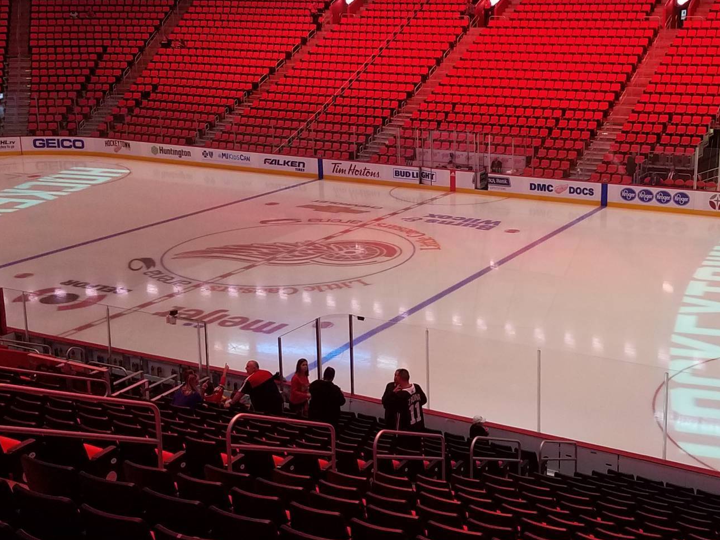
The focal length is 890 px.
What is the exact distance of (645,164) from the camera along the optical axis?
949 inches

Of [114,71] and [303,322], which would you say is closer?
[303,322]

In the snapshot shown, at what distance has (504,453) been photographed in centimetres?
1061

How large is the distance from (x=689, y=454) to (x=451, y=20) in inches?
1037

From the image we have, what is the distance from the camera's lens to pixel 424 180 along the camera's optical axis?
27397 mm

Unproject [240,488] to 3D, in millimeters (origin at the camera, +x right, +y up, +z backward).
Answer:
(-732, -1364, -5743)

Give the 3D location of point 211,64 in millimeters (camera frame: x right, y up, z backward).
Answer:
(-5942, 8312, -36358)

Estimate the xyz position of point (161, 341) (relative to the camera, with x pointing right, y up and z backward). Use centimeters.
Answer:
(-288, -104, -1352)

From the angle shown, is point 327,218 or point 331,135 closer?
point 327,218

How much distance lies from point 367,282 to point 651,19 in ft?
58.7

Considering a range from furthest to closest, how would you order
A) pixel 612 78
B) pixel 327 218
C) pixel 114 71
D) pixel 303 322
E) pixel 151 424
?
pixel 114 71 > pixel 612 78 > pixel 327 218 > pixel 303 322 > pixel 151 424

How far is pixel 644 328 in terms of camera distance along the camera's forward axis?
14430 millimetres

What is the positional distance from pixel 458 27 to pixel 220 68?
9.71 m

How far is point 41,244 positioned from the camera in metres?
21.2

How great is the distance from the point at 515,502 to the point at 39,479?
3967 millimetres

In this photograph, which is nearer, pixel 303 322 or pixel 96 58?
pixel 303 322

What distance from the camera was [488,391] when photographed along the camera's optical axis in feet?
39.7

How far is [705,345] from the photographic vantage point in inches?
533

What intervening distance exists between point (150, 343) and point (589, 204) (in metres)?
15.0

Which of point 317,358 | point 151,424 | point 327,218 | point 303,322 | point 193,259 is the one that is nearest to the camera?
point 151,424

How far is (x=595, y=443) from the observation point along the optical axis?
1063 centimetres

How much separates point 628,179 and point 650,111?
9.40ft

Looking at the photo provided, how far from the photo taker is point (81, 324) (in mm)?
15302
